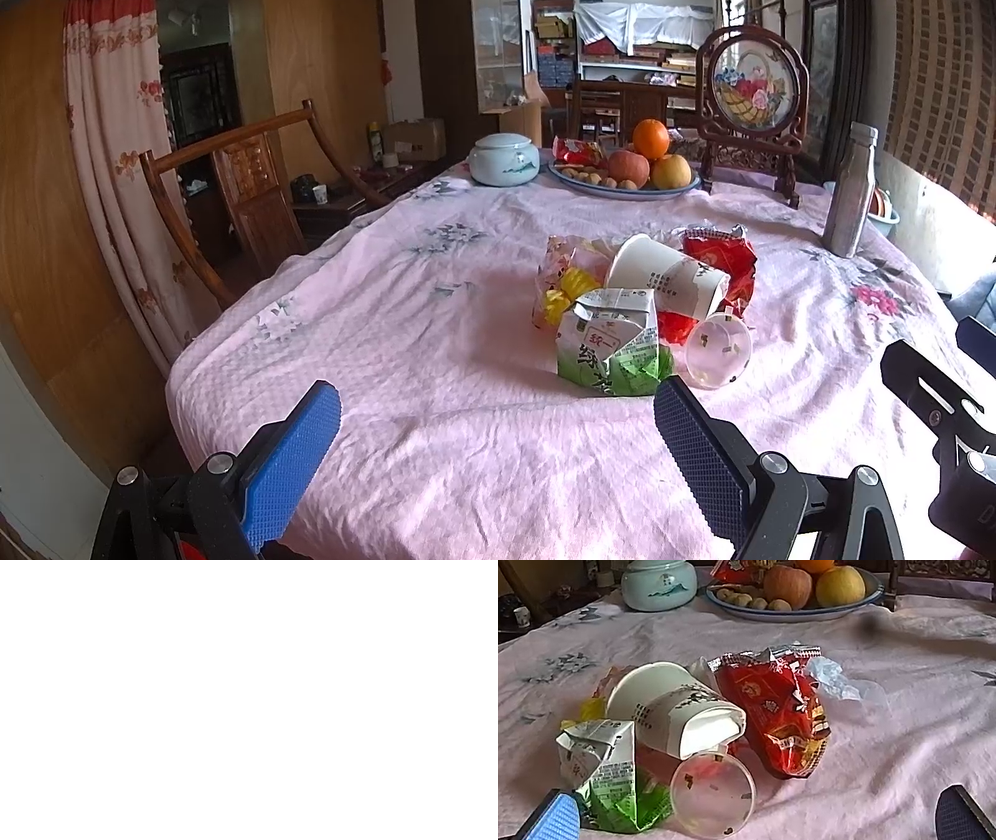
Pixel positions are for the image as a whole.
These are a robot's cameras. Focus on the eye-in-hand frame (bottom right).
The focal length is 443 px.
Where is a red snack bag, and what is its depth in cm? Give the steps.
Location: (779, 710)
Endpoints: (764, 650), (782, 779)
Span in the image = √((782 - 764)² + (779 - 650)²) = 130 px
True span ≈ 9.6 cm
Distance = focal length · true span / span in the image = 443 · 9.6 / 130 = 32.7 cm
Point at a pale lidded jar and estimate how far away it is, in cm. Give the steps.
Location: (659, 581)
Endpoints: (620, 587), (696, 576)
Span in the image = √((696 - 620)² + (587 - 576)²) = 77 px
True span ≈ 13.8 cm
Distance = focal length · true span / span in the image = 443 · 13.8 / 77 = 79.4 cm
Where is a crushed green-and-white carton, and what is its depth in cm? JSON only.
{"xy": [607, 778], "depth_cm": 27.2}
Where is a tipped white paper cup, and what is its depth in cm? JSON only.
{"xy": [679, 710], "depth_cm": 27.4}
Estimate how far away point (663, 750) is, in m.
0.270
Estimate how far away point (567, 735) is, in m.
0.290
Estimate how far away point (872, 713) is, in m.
0.411
